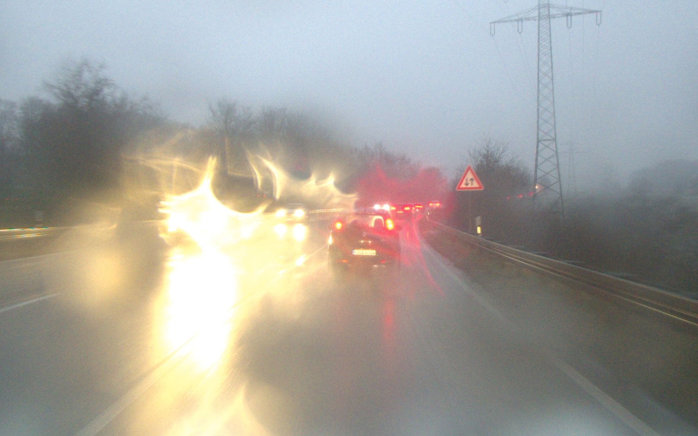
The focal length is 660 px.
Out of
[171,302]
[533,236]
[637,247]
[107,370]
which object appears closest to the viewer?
[107,370]

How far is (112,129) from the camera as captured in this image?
36.4 m

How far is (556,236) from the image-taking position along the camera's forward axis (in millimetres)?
20603

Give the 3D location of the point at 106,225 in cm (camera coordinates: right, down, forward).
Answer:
(-950, 29, 2594)

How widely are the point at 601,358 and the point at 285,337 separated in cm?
338

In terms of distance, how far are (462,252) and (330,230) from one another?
556cm

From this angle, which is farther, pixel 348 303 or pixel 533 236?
pixel 533 236

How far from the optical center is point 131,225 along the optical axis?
1133 inches

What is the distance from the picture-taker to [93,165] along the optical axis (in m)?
36.8

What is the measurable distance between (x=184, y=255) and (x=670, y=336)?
2124 centimetres

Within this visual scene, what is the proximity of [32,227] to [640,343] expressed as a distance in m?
18.6

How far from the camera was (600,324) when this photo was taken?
805 centimetres

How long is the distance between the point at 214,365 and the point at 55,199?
17937mm

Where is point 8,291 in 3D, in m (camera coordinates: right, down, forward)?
(-5.90, 1.21, 11.56)

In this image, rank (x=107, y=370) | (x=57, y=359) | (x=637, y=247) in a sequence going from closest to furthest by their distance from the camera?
(x=107, y=370) < (x=57, y=359) < (x=637, y=247)

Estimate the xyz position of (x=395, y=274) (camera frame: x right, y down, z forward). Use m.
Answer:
(0.96, 1.12, 13.62)

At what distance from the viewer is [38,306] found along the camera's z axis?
9720 millimetres

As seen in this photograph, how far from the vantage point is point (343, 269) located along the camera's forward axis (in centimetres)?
1376

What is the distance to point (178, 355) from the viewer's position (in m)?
6.53

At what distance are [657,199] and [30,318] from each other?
47.6ft

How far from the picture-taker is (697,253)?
520 inches

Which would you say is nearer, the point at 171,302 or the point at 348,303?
the point at 171,302

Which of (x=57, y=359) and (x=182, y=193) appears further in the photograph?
(x=182, y=193)
